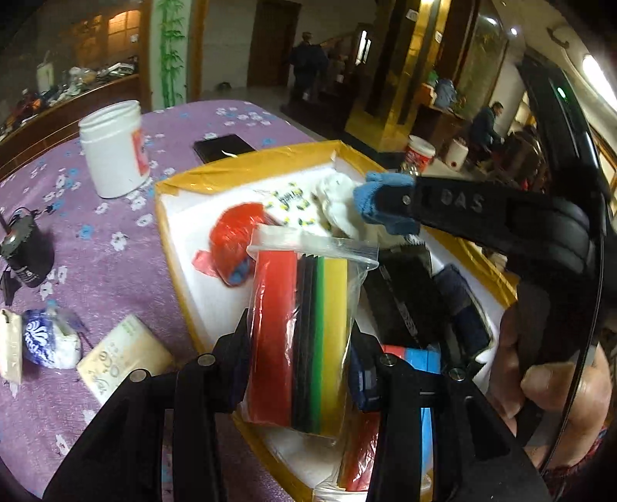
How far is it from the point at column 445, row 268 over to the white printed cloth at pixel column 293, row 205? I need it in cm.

14.0 centimeters

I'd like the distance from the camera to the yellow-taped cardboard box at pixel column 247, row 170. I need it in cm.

24.4 centimeters

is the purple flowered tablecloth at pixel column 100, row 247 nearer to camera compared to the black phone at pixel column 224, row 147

yes

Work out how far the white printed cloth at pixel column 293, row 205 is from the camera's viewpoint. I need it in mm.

211 millimeters

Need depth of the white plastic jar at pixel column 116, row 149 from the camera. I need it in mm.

193 millimeters

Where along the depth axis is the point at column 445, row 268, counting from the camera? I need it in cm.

15.7 centimeters

